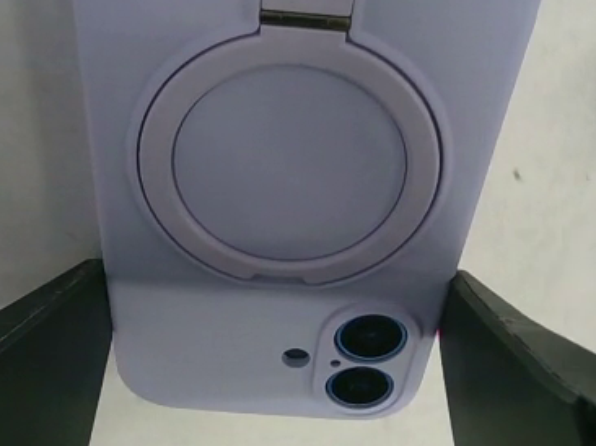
(1) Estimate how far from the lens the spot at pixel (61, 228) is. Use mm.
Solution: 139 millimeters.
(2) In this picture, how far from the camera is the spot at pixel (59, 329)? Use mm.
Solution: 113 millimeters.
(3) Between the spot at pixel (289, 259) and the spot at pixel (264, 59), which is at greater depth?
Solution: The spot at pixel (289, 259).
(4) distance camera the spot at pixel (20, 80)
Use mm.
Solution: 115 millimeters.
(5) Can you tell how far the spot at pixel (17, 91) is from the camera? Use mm.
Solution: 116 millimeters.
(6) What's the camera's distance to the spot at pixel (404, 246)? Use mm.
Solution: 128 millimeters.
(7) Calculate the distance from the spot at pixel (264, 59) to the spot at pixel (61, 228). Use mm.
Solution: 65 millimeters.
